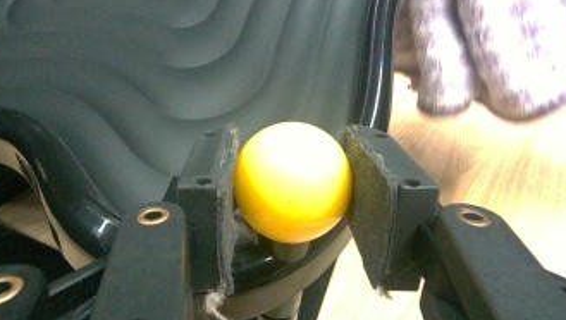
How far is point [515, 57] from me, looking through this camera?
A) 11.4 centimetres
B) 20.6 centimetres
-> B) 20.6 centimetres
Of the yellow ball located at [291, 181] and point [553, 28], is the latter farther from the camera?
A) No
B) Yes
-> B) Yes
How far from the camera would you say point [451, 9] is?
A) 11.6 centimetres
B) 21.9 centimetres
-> B) 21.9 centimetres
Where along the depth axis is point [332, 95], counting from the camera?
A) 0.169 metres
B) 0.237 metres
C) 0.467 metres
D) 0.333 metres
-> A) 0.169 metres
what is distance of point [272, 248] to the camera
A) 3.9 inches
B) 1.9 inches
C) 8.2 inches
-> A) 3.9 inches
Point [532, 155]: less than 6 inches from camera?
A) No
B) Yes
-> A) No
